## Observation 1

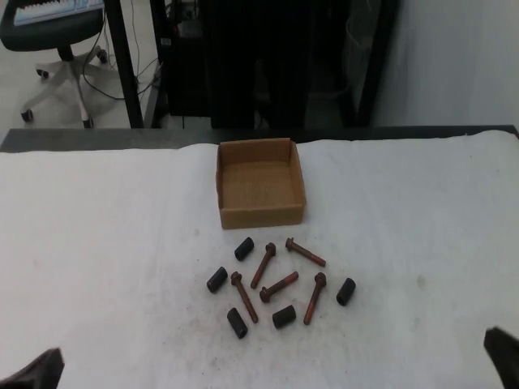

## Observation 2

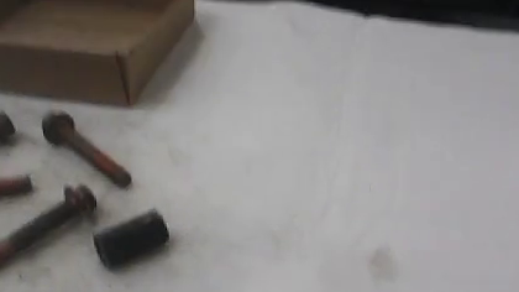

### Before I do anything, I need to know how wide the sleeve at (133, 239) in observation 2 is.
It measures about 2.3cm.

